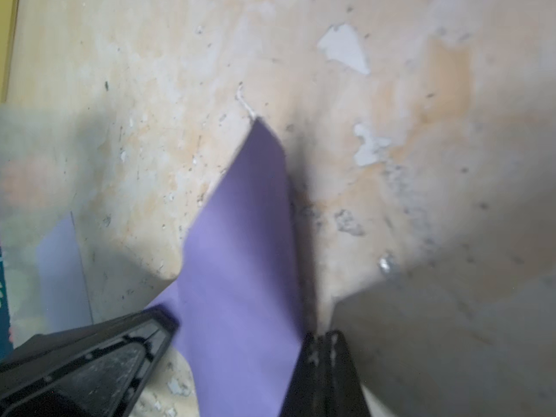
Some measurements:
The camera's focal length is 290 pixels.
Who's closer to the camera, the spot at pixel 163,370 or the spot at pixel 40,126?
spot at pixel 163,370
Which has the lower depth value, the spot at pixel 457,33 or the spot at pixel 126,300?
spot at pixel 457,33
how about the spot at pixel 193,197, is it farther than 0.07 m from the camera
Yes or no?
yes
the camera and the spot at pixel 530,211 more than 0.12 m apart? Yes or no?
no
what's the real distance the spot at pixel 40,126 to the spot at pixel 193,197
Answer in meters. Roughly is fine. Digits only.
0.27
